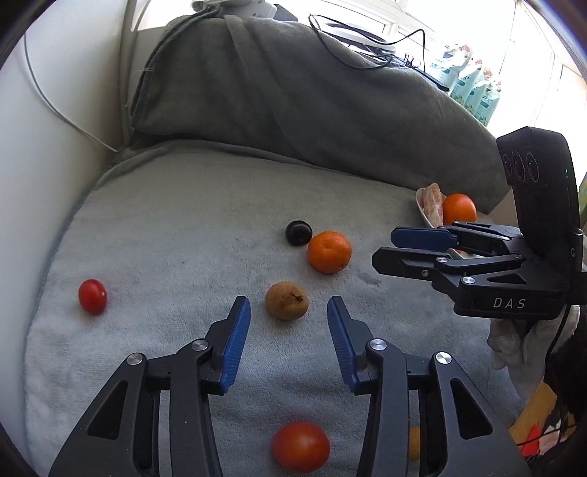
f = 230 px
Measured across, the brown fruit @ (287,301) comes to 0.03 m.
The mandarin @ (329,252) is approximately 0.04 m in width.
Checking the brown fruit @ (287,301) against the dark plum @ (299,232), the farther from the camera turns out to be the dark plum.
Of the mandarin @ (329,252) and the rumpled grey blanket @ (293,95), the one farther from the camera is the rumpled grey blanket.
